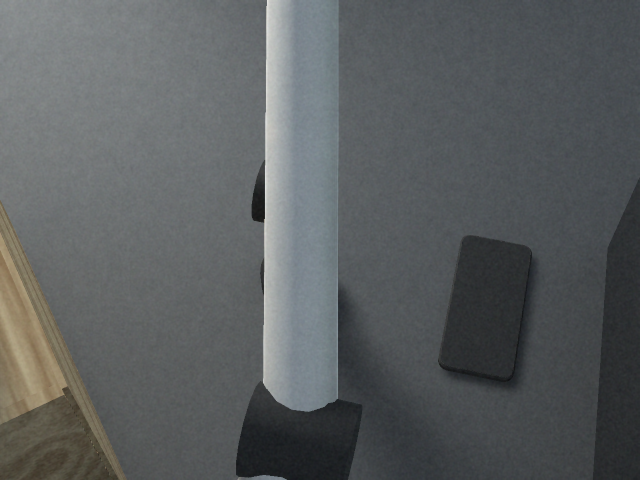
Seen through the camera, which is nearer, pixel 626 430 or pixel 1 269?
pixel 1 269

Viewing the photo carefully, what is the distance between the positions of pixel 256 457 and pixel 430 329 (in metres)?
0.478

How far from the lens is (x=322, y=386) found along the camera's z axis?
0.571m

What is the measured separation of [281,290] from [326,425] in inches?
2.96

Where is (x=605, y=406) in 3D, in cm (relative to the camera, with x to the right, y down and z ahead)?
(25.0, 14.6, 94.0)

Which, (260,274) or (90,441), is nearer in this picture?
(90,441)

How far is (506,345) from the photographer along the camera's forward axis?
3.283 feet

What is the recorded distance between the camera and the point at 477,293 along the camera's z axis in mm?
1028

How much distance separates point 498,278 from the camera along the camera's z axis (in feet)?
3.400

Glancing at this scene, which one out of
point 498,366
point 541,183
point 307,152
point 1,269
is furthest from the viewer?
point 541,183

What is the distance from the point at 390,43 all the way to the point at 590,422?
1.554ft

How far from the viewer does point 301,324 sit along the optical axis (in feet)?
1.872

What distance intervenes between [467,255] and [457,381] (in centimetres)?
13.0

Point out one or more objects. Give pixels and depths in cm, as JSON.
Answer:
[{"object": "phone", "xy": [486, 308], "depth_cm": 102.0}]

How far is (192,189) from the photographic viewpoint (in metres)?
1.100

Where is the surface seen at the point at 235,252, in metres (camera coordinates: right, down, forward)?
(-0.083, 0.012, 1.062)

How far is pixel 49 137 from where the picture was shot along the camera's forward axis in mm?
1134

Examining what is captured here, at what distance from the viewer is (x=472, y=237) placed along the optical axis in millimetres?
1059
